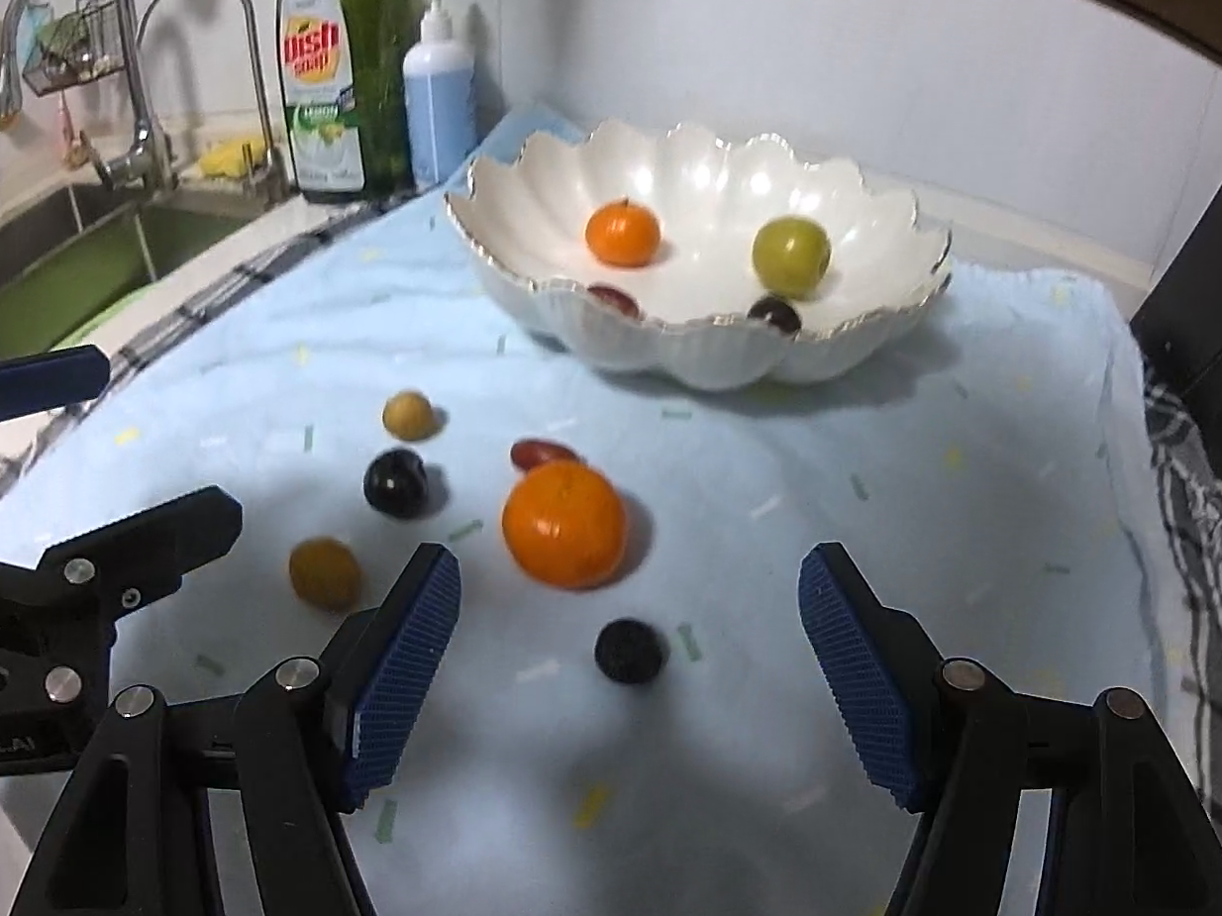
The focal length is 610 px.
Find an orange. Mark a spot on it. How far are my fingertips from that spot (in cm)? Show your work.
Where the fingertips would meet: at (634, 552), depth ≈ 12.9 cm
Orange: at (562, 523), depth ≈ 19.5 cm
Forward = object depth - fingertip depth = 19.5 - 12.9 = 6.6 cm
Right of the fingertips ≈ -2.3 cm
Down from the fingertips ≈ 0.9 cm
Total distance = sqrt(forward^2 + right^2 + down^2) = sqrt(6.6^2 + (-2.3)^2 + 0.9^2) = 7.0 cm
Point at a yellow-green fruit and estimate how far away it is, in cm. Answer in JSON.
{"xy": [788, 246], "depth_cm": 33.6}
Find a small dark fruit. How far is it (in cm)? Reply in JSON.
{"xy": [398, 478], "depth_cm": 21.8}
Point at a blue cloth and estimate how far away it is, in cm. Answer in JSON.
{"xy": [568, 827], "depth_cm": 14.0}
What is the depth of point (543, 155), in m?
0.398
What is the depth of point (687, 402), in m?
0.286
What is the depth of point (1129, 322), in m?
0.377
